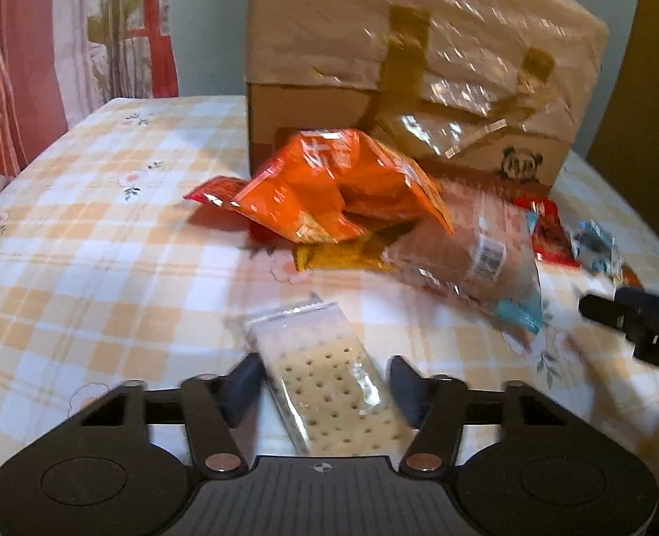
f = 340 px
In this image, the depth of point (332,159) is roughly 18.1 centimeters.
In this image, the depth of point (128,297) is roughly 18.5 centimeters.
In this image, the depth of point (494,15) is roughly 17.4 centimeters.
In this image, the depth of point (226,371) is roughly 16.2 centimeters.
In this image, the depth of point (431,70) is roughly 21.0 centimeters.
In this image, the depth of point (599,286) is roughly 24.0 centimeters.
